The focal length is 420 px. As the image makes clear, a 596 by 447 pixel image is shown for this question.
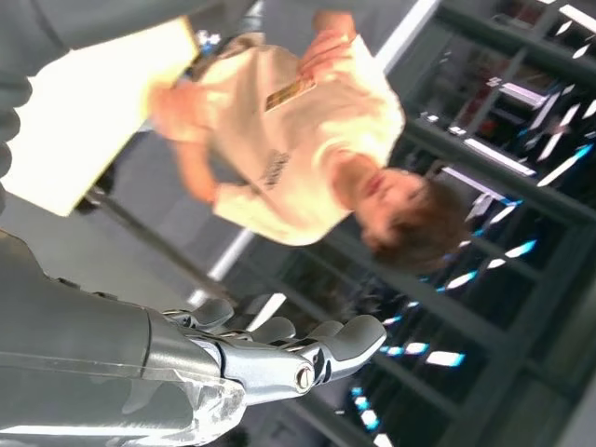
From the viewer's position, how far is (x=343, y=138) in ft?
2.872

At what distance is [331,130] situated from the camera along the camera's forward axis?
0.874m

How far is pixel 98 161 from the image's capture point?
71.7cm

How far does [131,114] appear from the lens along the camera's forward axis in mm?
723
